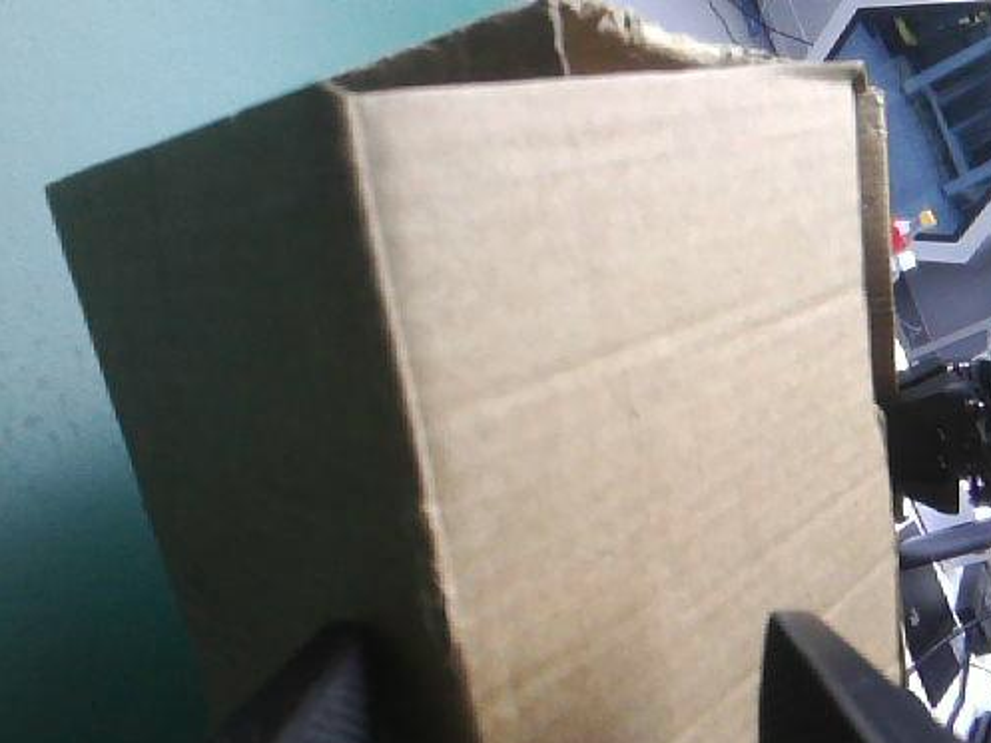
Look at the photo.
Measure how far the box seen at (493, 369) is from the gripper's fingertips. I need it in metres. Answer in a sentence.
Measured from the fingertips, the box seen at (493, 369) is 0.041 metres away.
